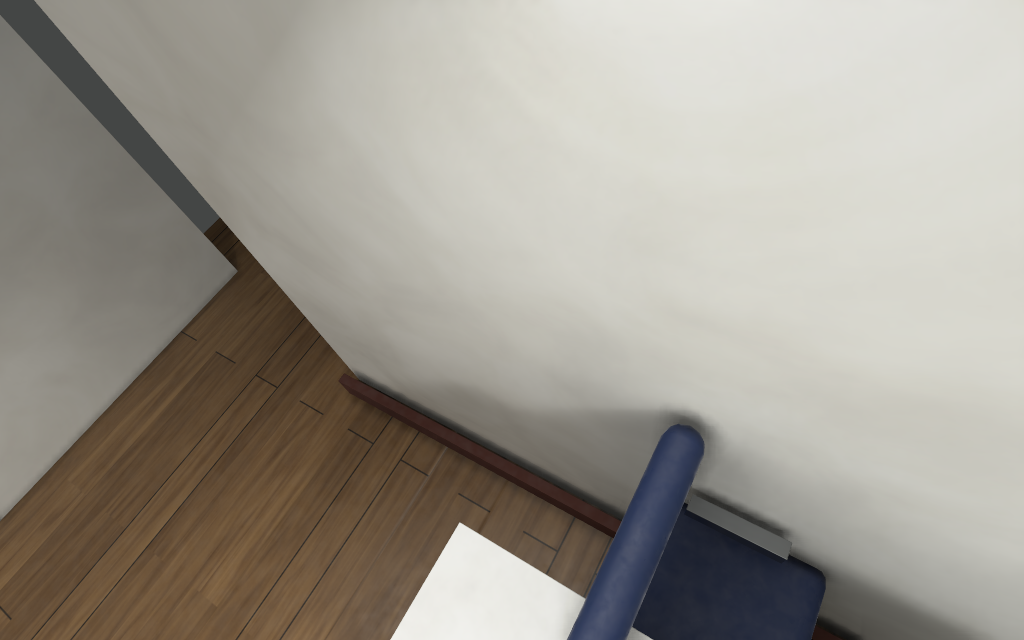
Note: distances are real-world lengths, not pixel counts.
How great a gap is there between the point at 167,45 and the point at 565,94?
2.471 feet

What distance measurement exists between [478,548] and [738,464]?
528mm

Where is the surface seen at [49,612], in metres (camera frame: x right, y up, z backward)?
(-1.724, -1.090, -2.071)

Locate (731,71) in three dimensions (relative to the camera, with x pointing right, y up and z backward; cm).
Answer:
(18.1, 20.5, -45.9)

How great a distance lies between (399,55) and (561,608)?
93.0cm

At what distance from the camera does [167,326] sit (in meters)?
2.64

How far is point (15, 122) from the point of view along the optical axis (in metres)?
1.88

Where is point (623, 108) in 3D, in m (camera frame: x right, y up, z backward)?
(0.109, 0.207, -0.545)

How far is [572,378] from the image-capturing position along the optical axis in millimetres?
1157

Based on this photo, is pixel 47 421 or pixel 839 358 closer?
pixel 839 358

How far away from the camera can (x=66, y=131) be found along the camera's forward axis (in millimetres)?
2015

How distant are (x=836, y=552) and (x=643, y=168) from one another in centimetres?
101.9

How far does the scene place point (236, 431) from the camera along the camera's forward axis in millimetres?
2365

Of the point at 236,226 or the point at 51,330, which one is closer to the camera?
the point at 236,226

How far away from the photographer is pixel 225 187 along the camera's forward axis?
1.33m

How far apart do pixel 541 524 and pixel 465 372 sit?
779mm

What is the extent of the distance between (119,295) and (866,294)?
274.6 centimetres

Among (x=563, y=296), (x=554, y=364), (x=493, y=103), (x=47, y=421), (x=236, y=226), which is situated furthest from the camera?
(x=47, y=421)

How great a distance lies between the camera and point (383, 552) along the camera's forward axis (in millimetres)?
2005

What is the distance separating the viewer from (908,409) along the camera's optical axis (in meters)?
0.68

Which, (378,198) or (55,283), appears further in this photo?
(55,283)

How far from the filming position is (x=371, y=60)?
2.243 ft

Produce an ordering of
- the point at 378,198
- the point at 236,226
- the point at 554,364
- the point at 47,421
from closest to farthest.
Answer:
the point at 378,198 < the point at 554,364 < the point at 236,226 < the point at 47,421
